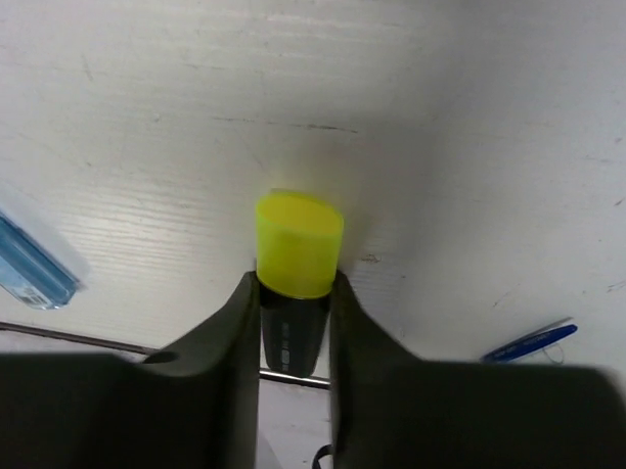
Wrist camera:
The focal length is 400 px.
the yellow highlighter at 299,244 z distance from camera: 12 centimeters
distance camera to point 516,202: 11 centimeters
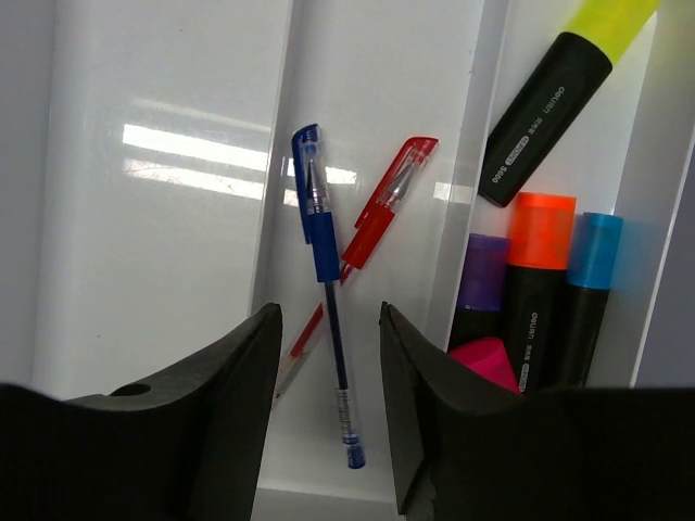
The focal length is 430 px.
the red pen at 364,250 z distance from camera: 19 centimeters
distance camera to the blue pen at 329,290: 19 centimeters
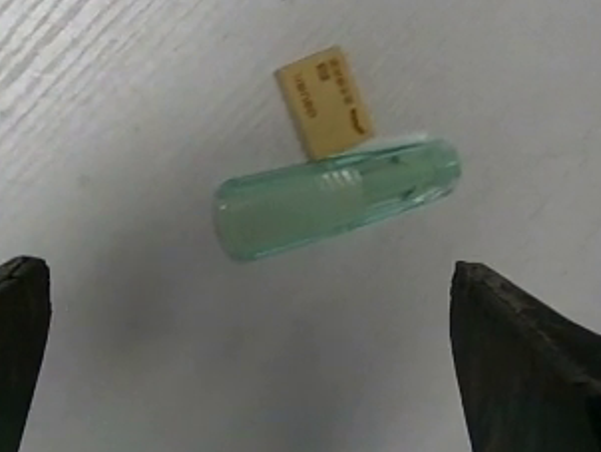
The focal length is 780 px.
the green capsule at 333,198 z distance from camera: 26 centimeters
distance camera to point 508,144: 28 centimeters
